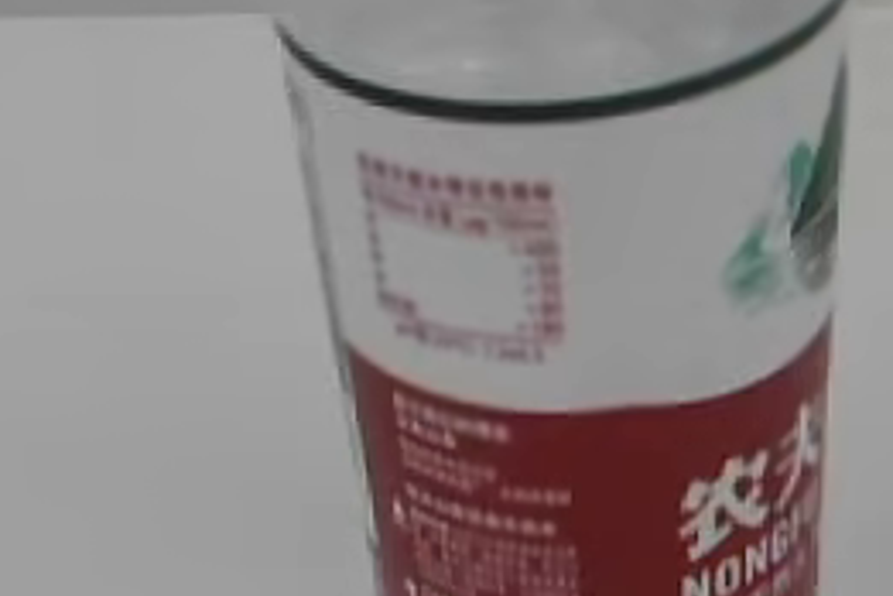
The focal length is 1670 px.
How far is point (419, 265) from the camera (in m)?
0.18
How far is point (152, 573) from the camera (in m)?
0.30
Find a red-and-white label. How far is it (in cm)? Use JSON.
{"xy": [576, 306], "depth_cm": 17.4}
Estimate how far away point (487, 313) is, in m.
0.18
